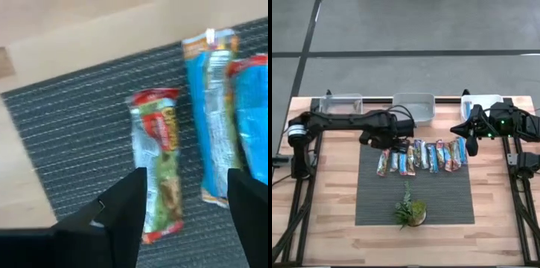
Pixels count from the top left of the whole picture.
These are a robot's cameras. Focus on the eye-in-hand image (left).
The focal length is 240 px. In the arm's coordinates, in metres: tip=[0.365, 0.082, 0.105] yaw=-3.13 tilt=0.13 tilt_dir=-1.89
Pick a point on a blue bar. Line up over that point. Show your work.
Blue bar: pixel (212, 118)
Where the gripper would land: (174, 139)
Error right in the picture ≈ 0.026 m
Error up in the picture ≈ 0.016 m
Picture right, in the arm's axes = (cos(yaw), sin(yaw)) = (cos(-3.13), sin(-3.13)) = (-1.000, -0.012)
Picture up, in the arm's axes = (-sin(yaw), cos(yaw)) = (0.012, -1.000)
Move = error right × picture right + error up × picture up = 0.026 × (-1.000, -0.012) + 0.016 × (0.012, -1.000) = (-0.026, -0.016) m
New position = tip + move = (0.365, 0.082) + (-0.026, -0.016) = (0.339, 0.066) m
Length of the move = √((-0.026)² + (-0.016)²) = 0.031 m
Lined up before the move (within 0.02 m)? 0.031 ≥ 0.02, so no
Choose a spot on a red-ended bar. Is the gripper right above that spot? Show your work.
Red-ended bar: pixel (157, 161)
Where the gripper would land: (174, 139)
Error right in the picture ≈ -0.013 m
Error up in the picture ≈ -0.019 m
Picture right, in the arm's axes = (cos(yaw), sin(yaw)) = (cos(-3.13), sin(-3.13)) = (-1.000, -0.012)
Picture up, in the arm's axes = (-sin(yaw), cos(yaw)) = (0.012, -1.000)
Move = error right × picture right + error up × picture up = -0.013 × (-1.000, -0.012) + (-0.019) × (0.012, -1.000) = (0.013, 0.019) m
New position = tip + move = (0.365, 0.082) + (0.013, 0.019) = (0.378, 0.101) m
Length of the move = √(0.013² + 0.019²) = 0.023 m
Lined up (within 0.02 m)? 0.023 ≥ 0.02, so no
